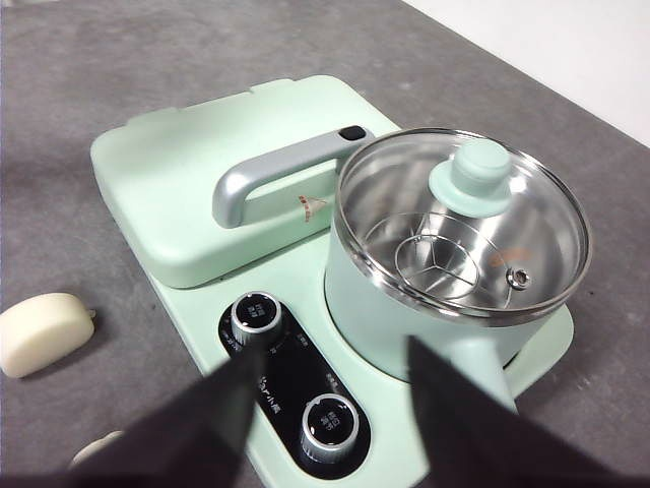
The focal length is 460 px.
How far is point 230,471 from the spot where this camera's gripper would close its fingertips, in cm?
3.9

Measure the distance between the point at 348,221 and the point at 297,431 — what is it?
5.20 inches

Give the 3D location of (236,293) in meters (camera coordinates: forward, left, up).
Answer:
(0.329, 0.070, -0.037)

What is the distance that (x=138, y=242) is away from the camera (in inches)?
12.71

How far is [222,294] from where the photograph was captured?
1.073 ft

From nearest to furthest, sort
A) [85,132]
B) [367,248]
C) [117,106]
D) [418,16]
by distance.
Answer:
[367,248], [85,132], [117,106], [418,16]

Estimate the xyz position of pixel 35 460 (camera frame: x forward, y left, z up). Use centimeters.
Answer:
(29.5, 19.2, -14.0)

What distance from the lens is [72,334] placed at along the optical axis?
0.332m

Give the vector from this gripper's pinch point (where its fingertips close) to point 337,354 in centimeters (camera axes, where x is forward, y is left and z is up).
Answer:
(18.4, -0.2, -4.5)

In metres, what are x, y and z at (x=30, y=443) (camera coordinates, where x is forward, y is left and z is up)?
(0.301, 0.199, -0.132)

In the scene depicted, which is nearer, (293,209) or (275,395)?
(275,395)

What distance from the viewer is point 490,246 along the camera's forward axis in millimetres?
292

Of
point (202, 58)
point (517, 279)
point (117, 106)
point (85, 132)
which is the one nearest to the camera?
point (517, 279)

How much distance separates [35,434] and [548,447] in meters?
0.342

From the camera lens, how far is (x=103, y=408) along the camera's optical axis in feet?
1.052

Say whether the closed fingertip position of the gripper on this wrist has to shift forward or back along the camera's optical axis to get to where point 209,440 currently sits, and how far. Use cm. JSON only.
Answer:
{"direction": "back", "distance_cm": 3.9}

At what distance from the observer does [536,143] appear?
0.593 meters

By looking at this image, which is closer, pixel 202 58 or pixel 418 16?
pixel 202 58

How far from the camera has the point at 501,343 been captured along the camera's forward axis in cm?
25.2

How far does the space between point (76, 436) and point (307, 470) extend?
0.541 ft

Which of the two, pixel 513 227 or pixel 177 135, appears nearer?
pixel 513 227

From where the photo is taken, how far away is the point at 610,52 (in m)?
0.609

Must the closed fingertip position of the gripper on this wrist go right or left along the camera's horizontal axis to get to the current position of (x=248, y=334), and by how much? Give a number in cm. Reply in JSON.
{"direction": "left", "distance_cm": 5.5}

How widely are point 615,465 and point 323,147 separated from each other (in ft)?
1.035

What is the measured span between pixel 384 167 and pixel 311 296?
107mm

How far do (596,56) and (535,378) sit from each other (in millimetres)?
516

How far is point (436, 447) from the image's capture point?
0.098 metres
